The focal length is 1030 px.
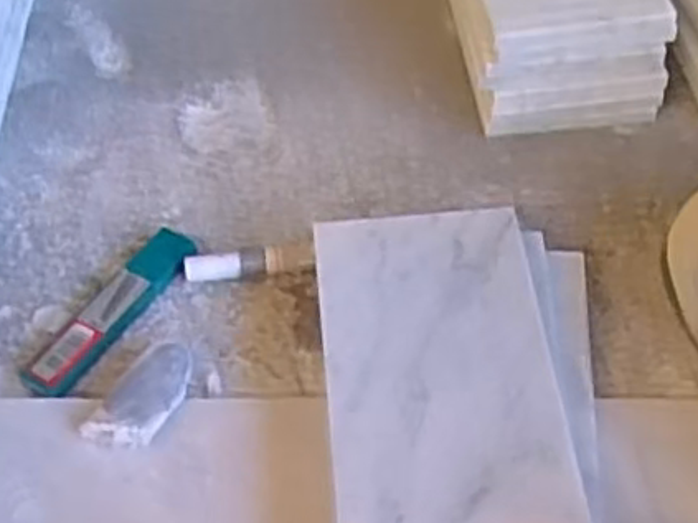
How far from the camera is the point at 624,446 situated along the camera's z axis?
18.76 inches

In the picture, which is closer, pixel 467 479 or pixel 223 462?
pixel 467 479

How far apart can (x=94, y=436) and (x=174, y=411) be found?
39 mm

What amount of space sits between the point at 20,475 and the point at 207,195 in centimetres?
20.7

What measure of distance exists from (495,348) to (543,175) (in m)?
0.168

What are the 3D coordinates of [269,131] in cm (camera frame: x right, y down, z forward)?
(-5.0, -8.1, 64.2)

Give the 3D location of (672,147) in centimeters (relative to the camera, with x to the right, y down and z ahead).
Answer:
(19.3, -6.8, 62.0)

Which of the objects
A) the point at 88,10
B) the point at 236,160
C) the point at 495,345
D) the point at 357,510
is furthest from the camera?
the point at 88,10

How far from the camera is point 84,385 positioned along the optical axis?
51.6 centimetres

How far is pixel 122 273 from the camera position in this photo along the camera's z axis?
0.550 m

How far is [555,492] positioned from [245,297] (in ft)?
0.676

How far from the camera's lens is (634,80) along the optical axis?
1.996ft

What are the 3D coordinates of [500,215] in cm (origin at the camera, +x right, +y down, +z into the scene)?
(7.7, -2.4, 52.7)

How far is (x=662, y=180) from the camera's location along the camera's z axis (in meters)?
0.602

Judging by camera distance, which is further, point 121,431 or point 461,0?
point 461,0

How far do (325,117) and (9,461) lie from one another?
288mm

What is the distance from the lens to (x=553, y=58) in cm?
59.5

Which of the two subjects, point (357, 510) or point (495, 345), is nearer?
point (357, 510)

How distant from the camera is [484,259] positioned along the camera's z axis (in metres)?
0.507

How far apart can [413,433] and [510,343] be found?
64mm

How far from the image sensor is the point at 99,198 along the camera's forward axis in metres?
0.605

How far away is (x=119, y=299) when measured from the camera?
0.539 m

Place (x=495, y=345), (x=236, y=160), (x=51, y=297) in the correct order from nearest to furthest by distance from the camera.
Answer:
1. (x=495, y=345)
2. (x=51, y=297)
3. (x=236, y=160)
